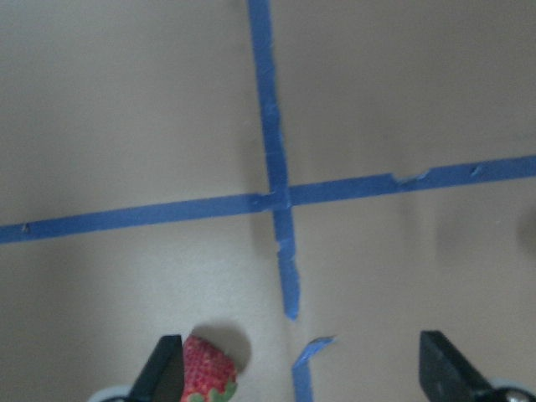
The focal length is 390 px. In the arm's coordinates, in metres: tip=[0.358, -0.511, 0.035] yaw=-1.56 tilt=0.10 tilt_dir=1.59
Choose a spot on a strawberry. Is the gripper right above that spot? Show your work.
Strawberry: at (209, 370)
Spot straight below the gripper: (301, 307)
Error right in the image ≈ -0.043 m
Error up in the image ≈ -0.023 m
Image right, in the arm's axes = (cos(yaw), sin(yaw)) = (cos(-1.56), sin(-1.56)) = (0.011, -1.000)
Image up, in the arm's axes = (-sin(yaw), cos(yaw)) = (1.000, 0.011)
Move = error right * image right + error up * image up = -0.043 * (0.011, -1.000) + (-0.023) * (1.000, 0.011) = (-0.023, 0.043) m
Target = tip + move = (0.358, -0.511) + (-0.023, 0.043) = (0.335, -0.468) m
Length of the move = sqrt((-0.023)^2 + 0.043^2) = 0.049 m
Lined up (within 0.02 m)? 0.049 >= 0.02, so no
